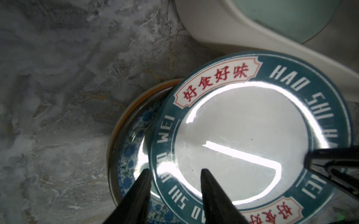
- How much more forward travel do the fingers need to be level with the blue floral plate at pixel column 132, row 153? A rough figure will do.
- About 25 millimeters
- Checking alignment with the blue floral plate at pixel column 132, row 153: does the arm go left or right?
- Left
